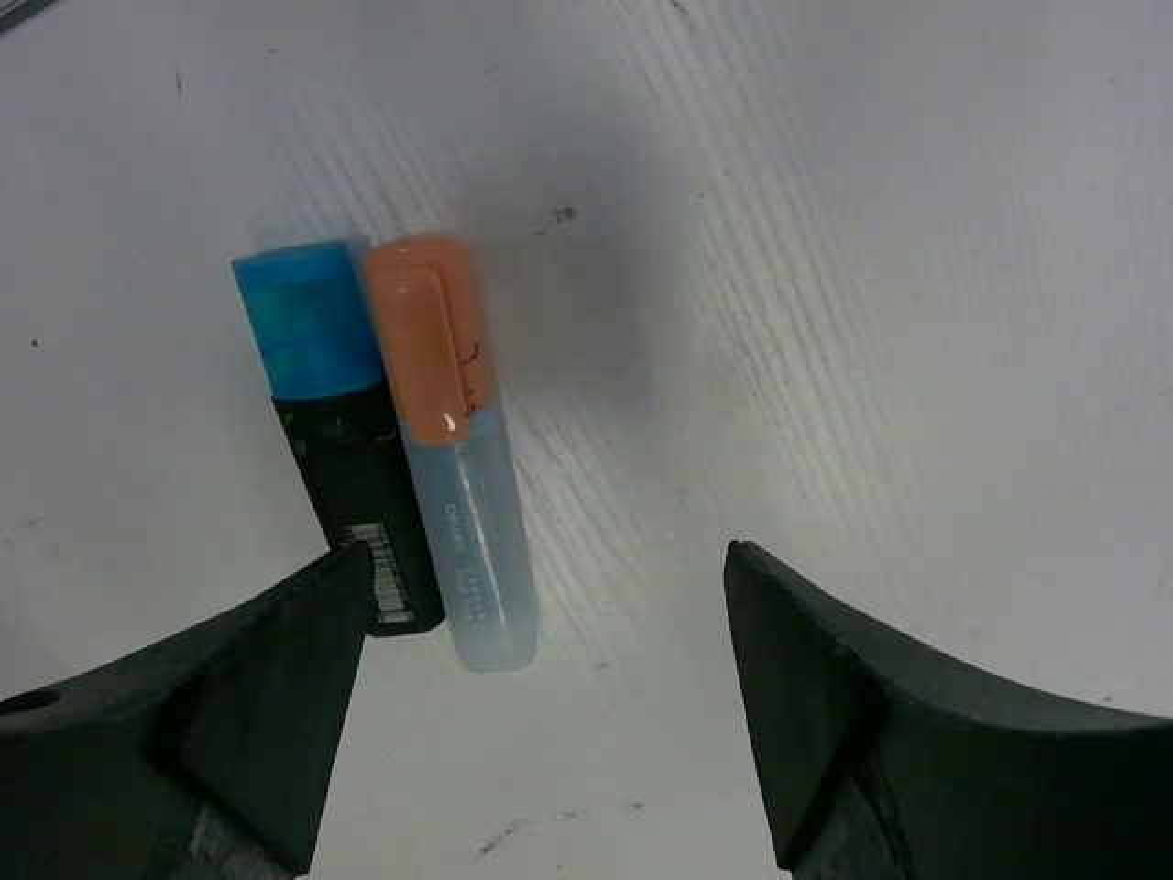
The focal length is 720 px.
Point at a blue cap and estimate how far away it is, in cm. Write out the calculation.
Pixel: (301, 332)
Edge pixels: (291, 248), (327, 396)
Apparent size = √((327 − 291)² + (396 − 248)²) = 152 px
Actual size ≈ 3.3 cm
Depth = focal length × actual size ÷ apparent size = 720 × 3.3 ÷ 152 = 15.6 cm
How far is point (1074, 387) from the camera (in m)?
0.179
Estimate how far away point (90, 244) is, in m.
0.167
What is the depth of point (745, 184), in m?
0.161
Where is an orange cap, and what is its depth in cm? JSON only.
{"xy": [426, 358], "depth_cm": 15.9}
